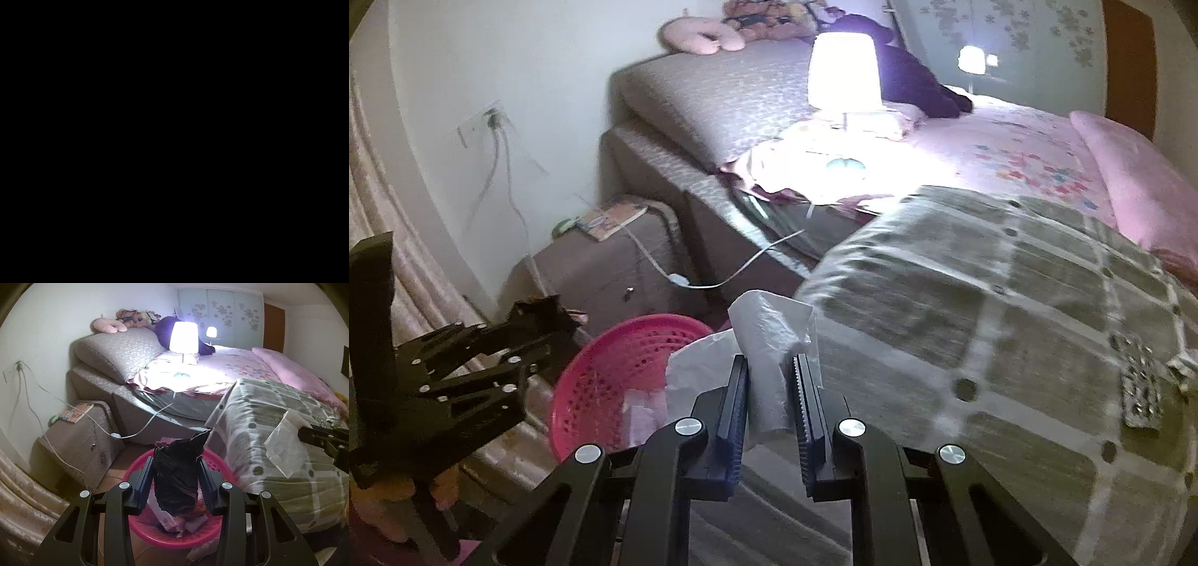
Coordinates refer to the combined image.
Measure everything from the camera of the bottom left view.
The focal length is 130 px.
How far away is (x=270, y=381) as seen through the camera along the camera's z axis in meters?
0.439

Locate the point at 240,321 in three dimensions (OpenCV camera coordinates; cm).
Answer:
(166.0, -268.6, 229.7)

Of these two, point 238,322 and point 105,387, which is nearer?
point 105,387

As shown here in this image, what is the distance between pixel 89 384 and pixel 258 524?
0.959 m

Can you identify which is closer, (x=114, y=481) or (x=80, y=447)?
(x=80, y=447)

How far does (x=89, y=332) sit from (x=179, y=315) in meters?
2.767

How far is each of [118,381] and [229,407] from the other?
73.0 centimetres

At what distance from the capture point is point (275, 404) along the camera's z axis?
0.931 ft

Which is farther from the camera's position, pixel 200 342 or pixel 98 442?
pixel 200 342

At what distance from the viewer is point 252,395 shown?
0.310 metres

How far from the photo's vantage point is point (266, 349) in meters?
1.390

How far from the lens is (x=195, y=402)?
0.722 metres

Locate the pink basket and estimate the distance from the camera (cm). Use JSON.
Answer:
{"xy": [140, 529], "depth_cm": 16.3}

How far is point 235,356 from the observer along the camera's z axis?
1343 millimetres

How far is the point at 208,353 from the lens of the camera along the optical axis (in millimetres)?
1319

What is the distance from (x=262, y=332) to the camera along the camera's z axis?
88.20 inches

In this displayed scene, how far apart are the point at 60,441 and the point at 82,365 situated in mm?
569

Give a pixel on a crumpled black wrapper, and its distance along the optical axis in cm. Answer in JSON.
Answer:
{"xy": [177, 477], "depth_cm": 10.0}

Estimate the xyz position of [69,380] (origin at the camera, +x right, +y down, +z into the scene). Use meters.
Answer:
(-0.778, -0.351, 0.724)
